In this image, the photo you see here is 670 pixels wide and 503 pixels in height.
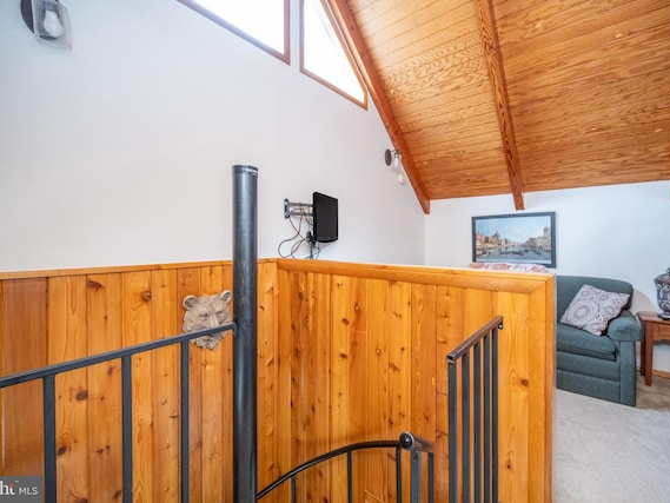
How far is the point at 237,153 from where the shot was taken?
1908 mm

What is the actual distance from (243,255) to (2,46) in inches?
48.4

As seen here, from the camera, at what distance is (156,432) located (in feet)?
5.16

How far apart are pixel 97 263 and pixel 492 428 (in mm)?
1792

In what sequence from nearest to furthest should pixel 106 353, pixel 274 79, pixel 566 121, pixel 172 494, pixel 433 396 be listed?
pixel 106 353, pixel 433 396, pixel 172 494, pixel 274 79, pixel 566 121

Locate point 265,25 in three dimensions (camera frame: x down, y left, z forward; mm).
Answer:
(-1644, 505, 2156)

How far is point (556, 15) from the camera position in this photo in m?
2.28

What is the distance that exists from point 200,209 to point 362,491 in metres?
1.89

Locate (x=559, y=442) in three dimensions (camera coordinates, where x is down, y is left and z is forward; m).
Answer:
(1.43, -1.69, 2.20)

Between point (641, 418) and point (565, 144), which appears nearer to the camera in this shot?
point (641, 418)

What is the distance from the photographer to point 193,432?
1.70 metres

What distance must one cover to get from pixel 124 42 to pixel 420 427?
2.34 m

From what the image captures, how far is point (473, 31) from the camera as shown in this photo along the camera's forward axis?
2.52 metres

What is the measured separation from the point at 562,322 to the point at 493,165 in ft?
6.26

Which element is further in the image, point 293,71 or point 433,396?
point 293,71

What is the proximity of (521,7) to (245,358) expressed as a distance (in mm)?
3139

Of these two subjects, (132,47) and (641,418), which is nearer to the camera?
(132,47)

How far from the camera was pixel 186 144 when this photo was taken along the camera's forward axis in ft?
5.49

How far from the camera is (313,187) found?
2.48 m

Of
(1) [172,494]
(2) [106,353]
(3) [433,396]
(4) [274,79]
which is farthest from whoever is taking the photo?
(4) [274,79]

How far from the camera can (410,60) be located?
2910 millimetres

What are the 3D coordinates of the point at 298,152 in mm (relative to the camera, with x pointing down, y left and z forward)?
(-779, 288, 2334)

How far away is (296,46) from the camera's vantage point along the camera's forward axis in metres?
2.35
